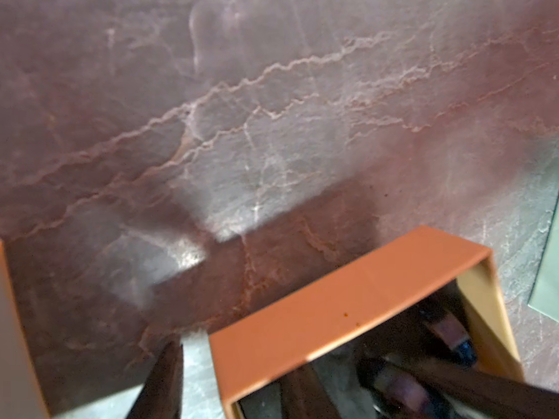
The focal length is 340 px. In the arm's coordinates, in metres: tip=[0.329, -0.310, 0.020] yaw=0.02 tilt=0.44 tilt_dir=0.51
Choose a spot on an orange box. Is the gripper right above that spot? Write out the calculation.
Orange box: pixel (286, 334)
Going straight down, the gripper lands at: (222, 338)
Error right in the image ≈ 0.011 m
Error up in the image ≈ 0.013 m
Image right, in the arm's axes = (cos(yaw), sin(yaw)) = (cos(0.02), sin(0.02)) = (1.000, 0.020)
Image up, in the arm's axes = (-sin(yaw), cos(yaw)) = (-0.020, 1.000)
Move = error right * image right + error up * image up = 0.011 * (1.000, 0.020) + 0.013 * (-0.020, 1.000) = (0.011, 0.013) m
New position = tip + move = (0.329, -0.310) + (0.011, 0.013) = (0.340, -0.297) m
Distance to move = sqrt(0.011^2 + 0.013^2) = 0.017 m
Lined up (within 0.02 m)? 0.017 < 0.02, so yes
